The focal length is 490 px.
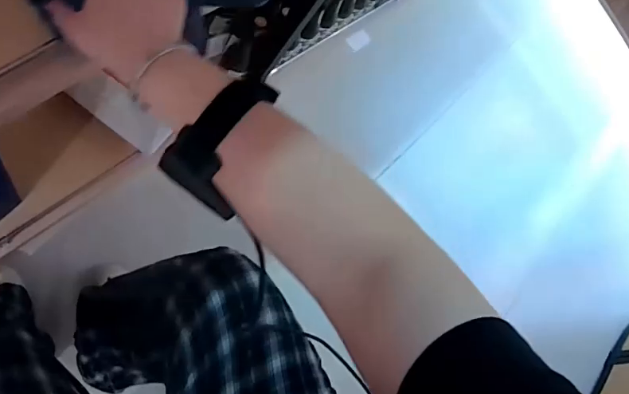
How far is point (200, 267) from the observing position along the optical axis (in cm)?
59.8

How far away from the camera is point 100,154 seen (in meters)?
0.861

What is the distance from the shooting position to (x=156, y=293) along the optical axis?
2.082 ft

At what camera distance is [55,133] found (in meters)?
0.927

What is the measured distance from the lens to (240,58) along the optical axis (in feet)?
3.202

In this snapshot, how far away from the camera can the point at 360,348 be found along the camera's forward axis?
284 millimetres

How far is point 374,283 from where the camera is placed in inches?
11.13

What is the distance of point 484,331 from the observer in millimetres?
246

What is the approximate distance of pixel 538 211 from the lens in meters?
1.649
